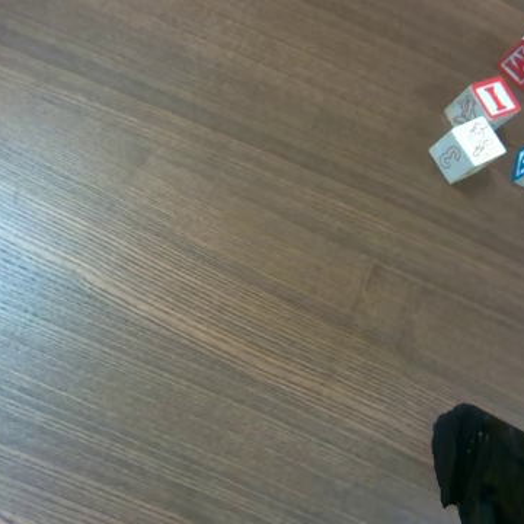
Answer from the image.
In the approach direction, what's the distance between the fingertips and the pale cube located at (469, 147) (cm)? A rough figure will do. 24cm ahead.
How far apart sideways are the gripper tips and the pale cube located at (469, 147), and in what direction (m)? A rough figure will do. 0.17m to the right to line up with the pale cube located at (469, 147).
